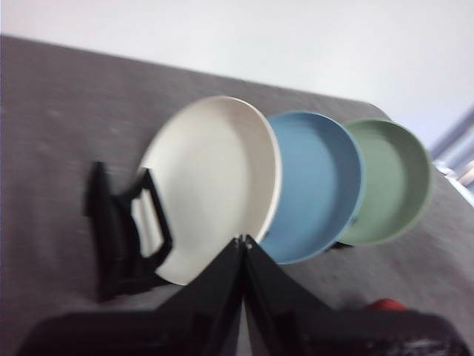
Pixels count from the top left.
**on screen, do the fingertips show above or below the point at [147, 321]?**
Above.

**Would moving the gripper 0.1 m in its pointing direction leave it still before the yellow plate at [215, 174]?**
Yep.

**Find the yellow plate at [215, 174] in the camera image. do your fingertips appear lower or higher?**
Lower.

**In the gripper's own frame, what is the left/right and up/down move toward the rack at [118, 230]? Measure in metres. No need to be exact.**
Left by 0.12 m / down by 0.09 m.

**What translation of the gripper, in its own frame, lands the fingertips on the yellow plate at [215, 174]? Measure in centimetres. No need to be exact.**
Left by 3 cm / down by 6 cm / forward by 25 cm.

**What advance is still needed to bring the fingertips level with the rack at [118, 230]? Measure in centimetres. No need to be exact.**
17 cm.

